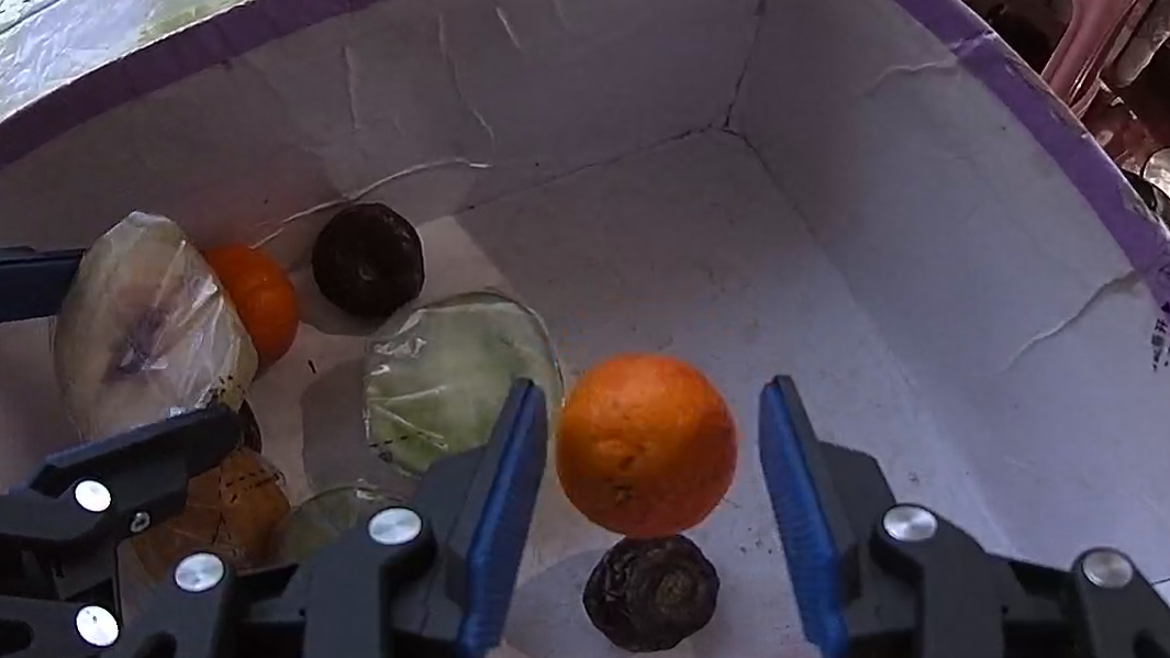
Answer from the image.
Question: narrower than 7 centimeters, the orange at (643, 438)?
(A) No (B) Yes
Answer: (B)

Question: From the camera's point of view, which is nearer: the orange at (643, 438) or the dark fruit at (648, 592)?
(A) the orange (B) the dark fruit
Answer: (A)

